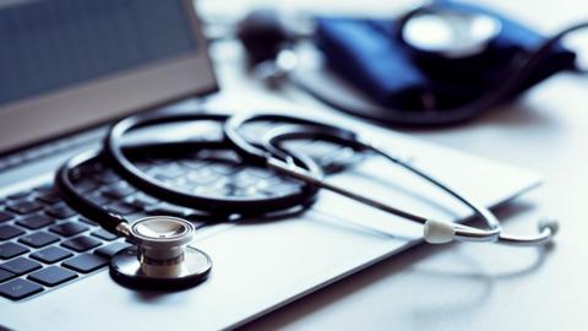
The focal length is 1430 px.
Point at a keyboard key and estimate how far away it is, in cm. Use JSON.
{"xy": [52, 276], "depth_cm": 62.5}
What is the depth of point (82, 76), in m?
0.80
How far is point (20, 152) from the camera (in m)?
0.76
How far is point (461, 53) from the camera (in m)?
0.90
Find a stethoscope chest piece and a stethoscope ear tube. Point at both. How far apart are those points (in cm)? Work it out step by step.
Stethoscope chest piece: at (161, 255), depth ~ 62.0 cm
Stethoscope ear tube: at (429, 223), depth ~ 65.9 cm
Gap in the image plane ~ 12.0 cm
Depth gap = 65.9 - 62.0 = 3.9 cm
Total distance = sqrt(gap in the image plane**2 + depth gap**2) = sqrt(12.0**2 + 3.9**2) = 12.6 cm
